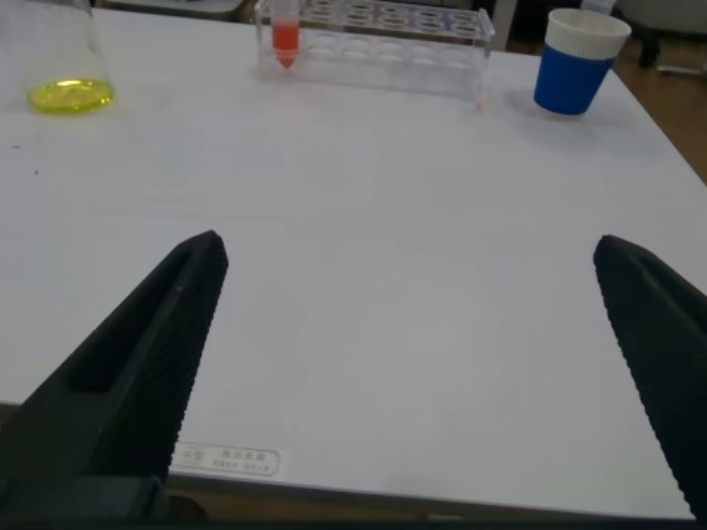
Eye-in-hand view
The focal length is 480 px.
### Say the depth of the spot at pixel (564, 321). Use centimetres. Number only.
29.5

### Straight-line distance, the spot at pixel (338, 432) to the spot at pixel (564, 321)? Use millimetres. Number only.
160

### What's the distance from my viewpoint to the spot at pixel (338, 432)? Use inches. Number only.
9.3

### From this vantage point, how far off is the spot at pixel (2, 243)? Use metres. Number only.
0.318

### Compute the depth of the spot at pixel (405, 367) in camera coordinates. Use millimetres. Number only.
265

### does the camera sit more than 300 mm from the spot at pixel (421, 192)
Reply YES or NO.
YES.

